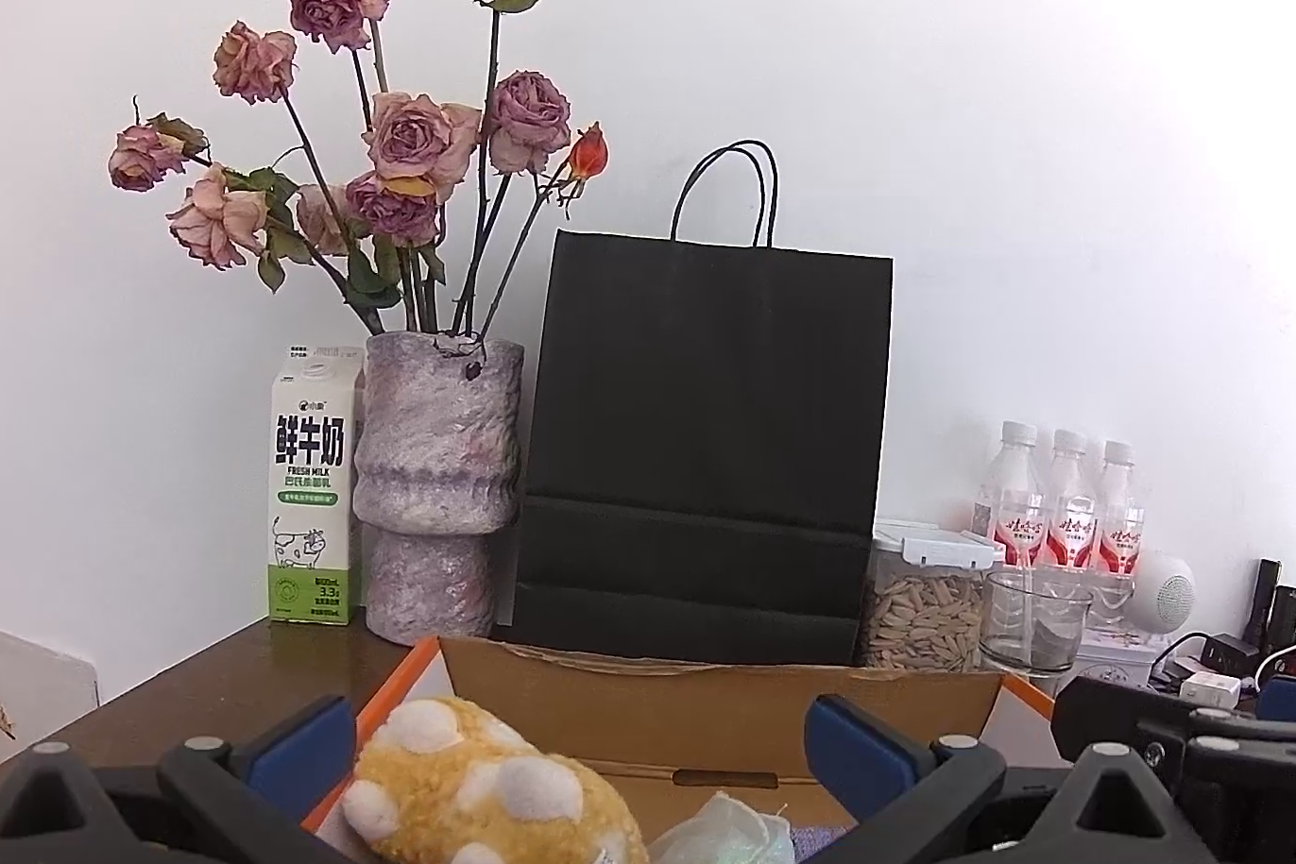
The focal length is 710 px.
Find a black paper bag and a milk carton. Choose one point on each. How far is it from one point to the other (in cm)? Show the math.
Black paper bag: at (702, 452), depth ~ 48.9 cm
Milk carton: at (310, 490), depth ~ 54.5 cm
Difference across the image ~ 30.6 cm
Depth difference = 54.5 - 48.9 = 5.6 cm
Total distance = sqrt(difference across the image**2 + depth difference**2) = sqrt(30.6**2 + 5.6**2) = 31.1 cm
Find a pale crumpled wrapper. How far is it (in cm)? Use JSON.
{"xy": [725, 844], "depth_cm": 20.8}
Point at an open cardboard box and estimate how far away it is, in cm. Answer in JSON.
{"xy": [683, 698], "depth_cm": 35.6}
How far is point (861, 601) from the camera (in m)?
0.496
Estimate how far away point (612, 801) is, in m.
0.182
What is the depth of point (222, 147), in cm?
60.6
